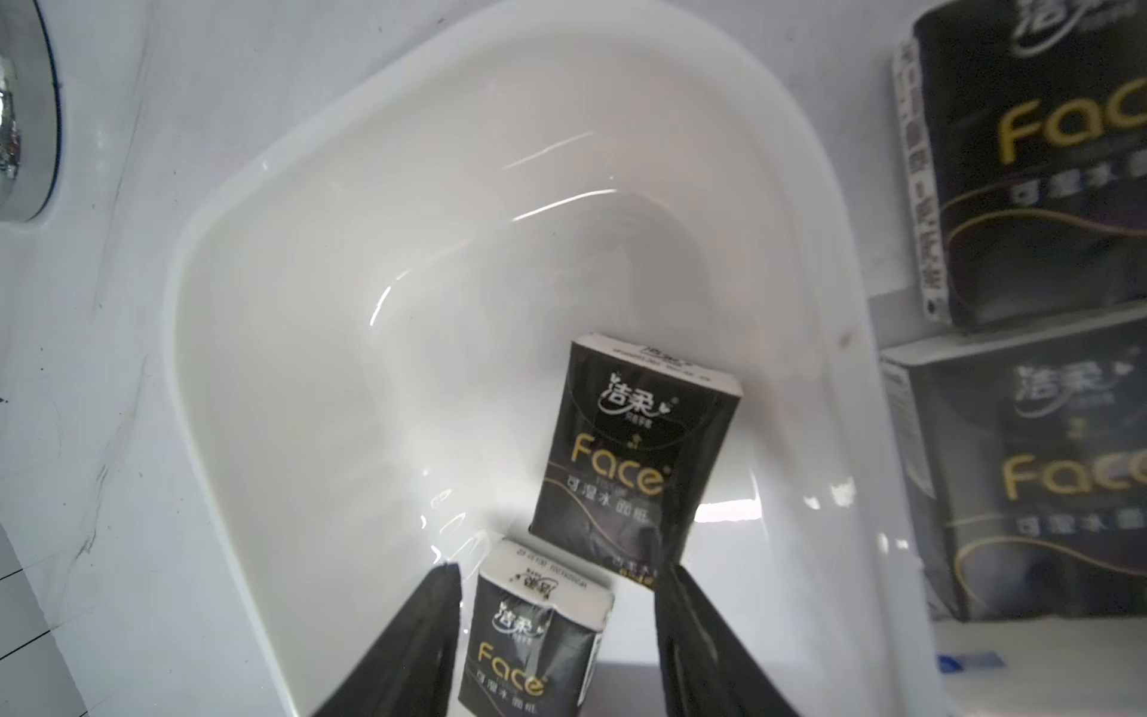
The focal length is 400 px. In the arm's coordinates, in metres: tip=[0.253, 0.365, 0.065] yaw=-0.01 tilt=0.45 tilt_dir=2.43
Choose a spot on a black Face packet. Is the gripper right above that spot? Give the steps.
Black Face packet: at (534, 652)
Going straight down, the gripper lands at: (591, 529)
Gap right in the picture ≈ -0.020 m
Gap up in the picture ≈ -0.049 m
Picture right, in the arm's axes = (cos(yaw), sin(yaw)) = (cos(-0.01), sin(-0.01)) = (1.000, -0.010)
Picture up, in the arm's axes = (-sin(yaw), cos(yaw)) = (0.010, 1.000)
Move = gap right * picture right + gap up * picture up = -0.020 * (1.000, -0.010) + (-0.049) * (0.010, 1.000) = (-0.020, -0.049) m
New position = tip + move = (0.253, 0.365) + (-0.020, -0.049) = (0.233, 0.316) m
Length of the move = sqrt((-0.020)^2 + (-0.049)^2) = 0.053 m
Lined up (within 0.02 m)? 0.053 >= 0.02, so no
